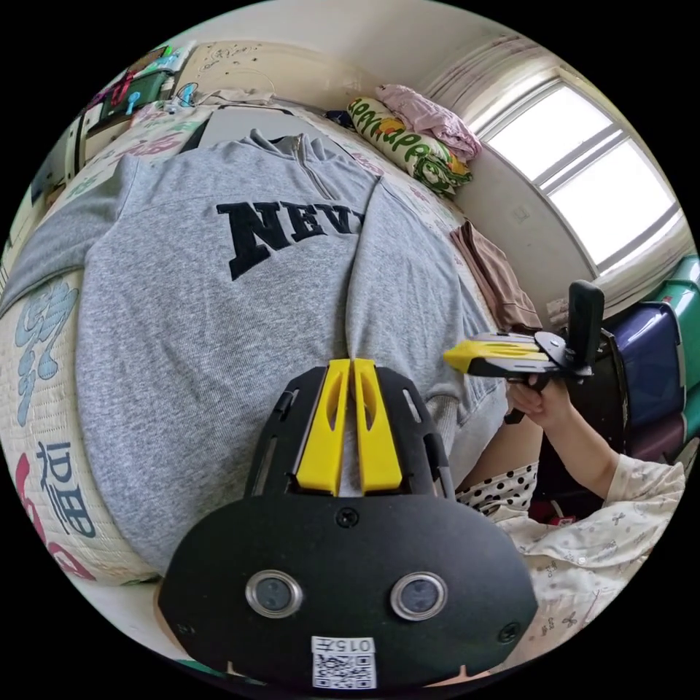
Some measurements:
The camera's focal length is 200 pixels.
Question: How big is the depth gap between the spot at x=280, y=254 and the spot at x=182, y=432?
[A] 58 centimetres
[B] 28 centimetres
[C] 6 centimetres
[D] 13 centimetres
Answer: [D] 13 centimetres

Question: How big is the depth gap between the spot at x=483, y=302 and the spot at x=362, y=323?
[A] 81 centimetres
[B] 26 centimetres
[C] 46 centimetres
[D] 142 centimetres
Answer: [C] 46 centimetres

Question: How big is the depth gap between the spot at x=344, y=219 and the spot at x=294, y=231?
[A] 13 centimetres
[B] 9 centimetres
[C] 20 centimetres
[D] 30 centimetres
Answer: [B] 9 centimetres

Question: what is distance of the spot at x=480, y=270 to the camera
[A] 161 centimetres
[B] 85 centimetres
[C] 23 centimetres
[D] 44 centimetres
Answer: [B] 85 centimetres

Question: Any idea how far the spot at x=483, y=302 is from the spot at x=182, y=432?
[A] 102 centimetres
[B] 56 centimetres
Answer: [A] 102 centimetres

